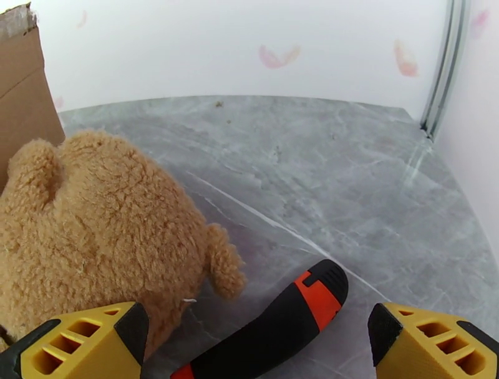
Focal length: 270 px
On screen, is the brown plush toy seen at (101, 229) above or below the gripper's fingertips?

The brown plush toy seen at (101, 229) appears above the gripper's fingertips in the photo.

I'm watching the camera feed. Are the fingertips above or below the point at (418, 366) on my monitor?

The fingertips appear above the point at (418, 366) in the picture.

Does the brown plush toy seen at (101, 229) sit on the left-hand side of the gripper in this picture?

Yep

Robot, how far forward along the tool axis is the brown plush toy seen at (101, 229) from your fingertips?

Close to 20 millimeters.

